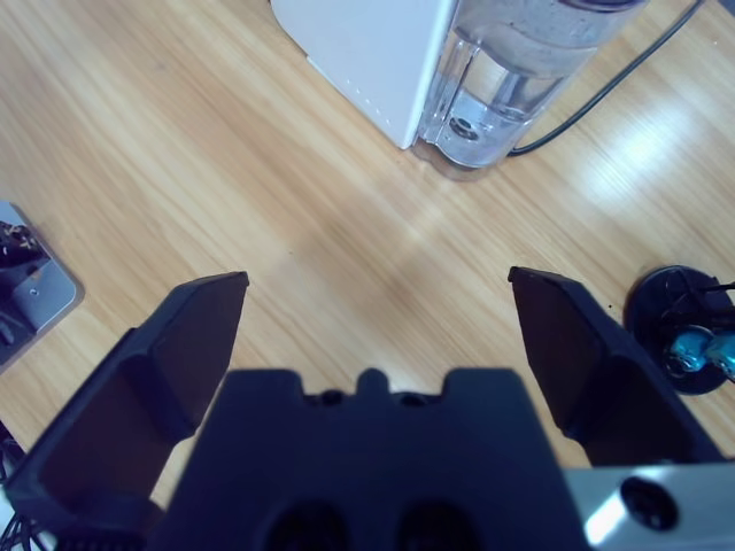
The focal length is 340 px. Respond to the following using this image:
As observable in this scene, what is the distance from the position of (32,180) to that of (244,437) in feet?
1.196

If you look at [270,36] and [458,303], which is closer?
[458,303]

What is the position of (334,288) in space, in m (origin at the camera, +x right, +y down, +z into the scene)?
(-0.034, -0.002, 0.278)

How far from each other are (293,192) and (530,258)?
8.29 inches

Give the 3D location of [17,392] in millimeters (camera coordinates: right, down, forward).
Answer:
(-270, 76, 247)

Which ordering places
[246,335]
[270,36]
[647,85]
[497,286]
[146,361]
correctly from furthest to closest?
[647,85], [270,36], [497,286], [246,335], [146,361]

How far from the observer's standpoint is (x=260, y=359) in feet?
0.868

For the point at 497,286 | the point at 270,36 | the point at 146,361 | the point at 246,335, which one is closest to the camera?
the point at 146,361

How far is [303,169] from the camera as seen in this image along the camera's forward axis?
11.51 inches

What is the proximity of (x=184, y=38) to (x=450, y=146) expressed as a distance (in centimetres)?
26.2

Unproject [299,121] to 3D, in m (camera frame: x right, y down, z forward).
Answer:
(-0.068, -0.150, 0.299)

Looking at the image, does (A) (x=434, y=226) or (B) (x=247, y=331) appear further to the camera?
(A) (x=434, y=226)

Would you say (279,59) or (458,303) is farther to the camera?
(279,59)

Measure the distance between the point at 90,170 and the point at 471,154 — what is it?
312 millimetres

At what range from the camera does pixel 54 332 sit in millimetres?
256

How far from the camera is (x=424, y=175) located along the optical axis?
0.300m

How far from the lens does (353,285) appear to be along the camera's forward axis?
28.0 cm

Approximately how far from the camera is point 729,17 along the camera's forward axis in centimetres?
35.9

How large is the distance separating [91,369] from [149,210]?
130 mm

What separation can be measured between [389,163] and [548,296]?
23.6 cm

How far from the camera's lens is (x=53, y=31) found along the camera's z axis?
0.970 ft

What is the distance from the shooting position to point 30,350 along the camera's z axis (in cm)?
25.2

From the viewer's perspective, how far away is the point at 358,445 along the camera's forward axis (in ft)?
0.158
